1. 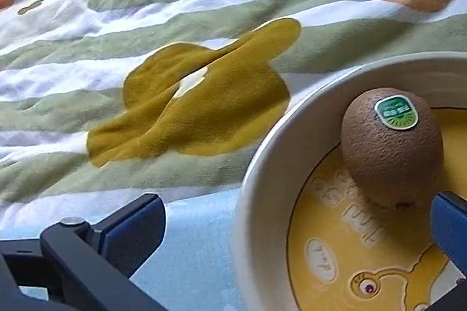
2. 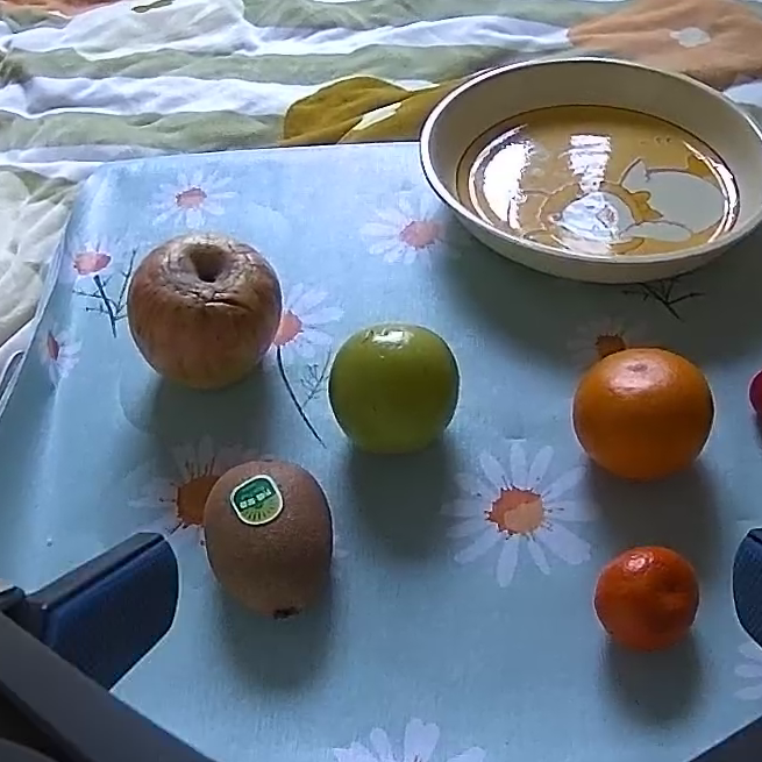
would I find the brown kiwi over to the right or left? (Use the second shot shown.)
Left
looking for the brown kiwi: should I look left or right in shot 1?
Right
